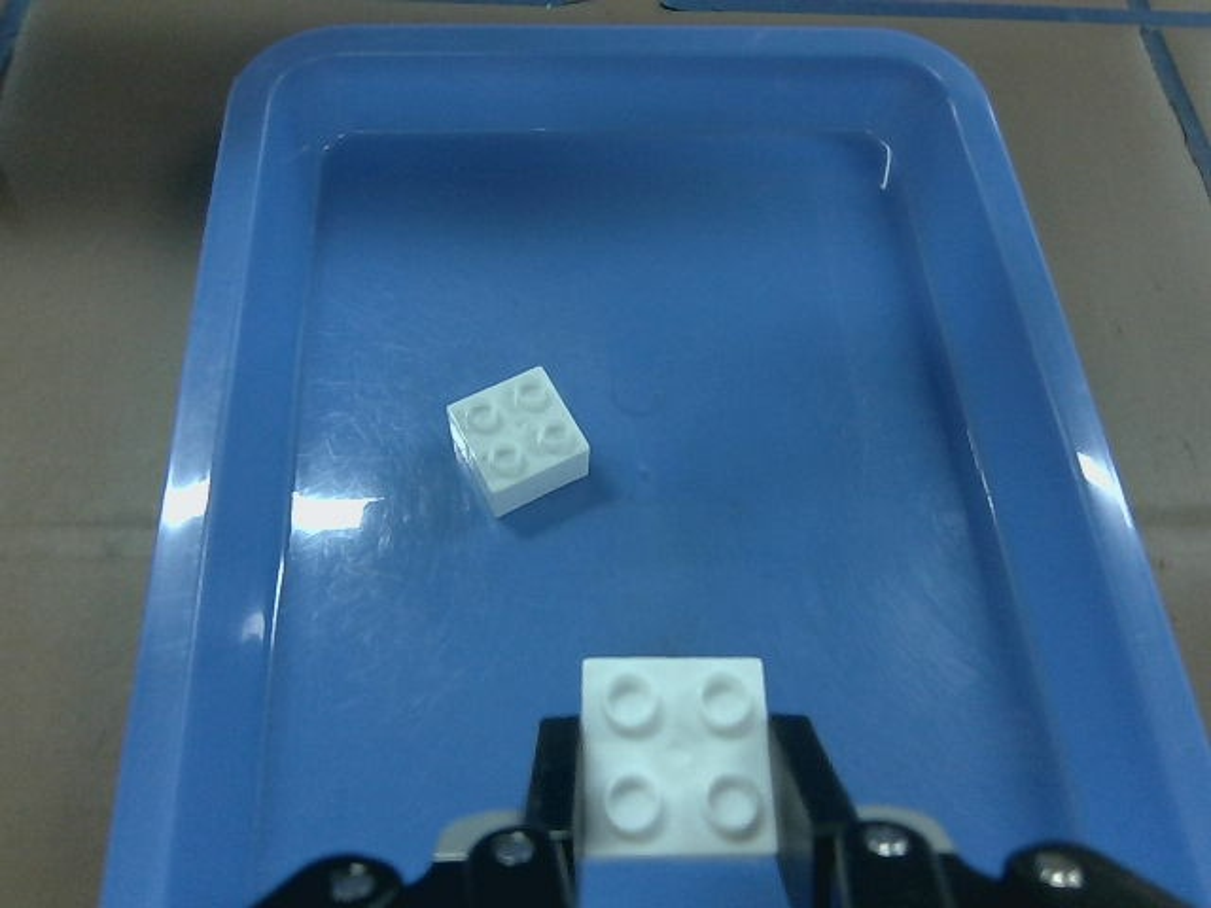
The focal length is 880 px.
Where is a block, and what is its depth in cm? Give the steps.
Location: (515, 434)
Edges: (492, 386), (544, 493)
Size in the image = sqrt((544 - 492)**2 + (493 - 386)**2) = 119 px
Actual size ~ 3.6 cm
Distance = focal length * actual size / size in the image = 880 * 3.6 / 119 = 26.6 cm
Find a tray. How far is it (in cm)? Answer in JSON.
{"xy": [754, 237], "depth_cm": 32.0}
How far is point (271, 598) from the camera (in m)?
0.25
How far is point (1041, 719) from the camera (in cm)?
24.9
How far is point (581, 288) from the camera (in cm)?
30.6
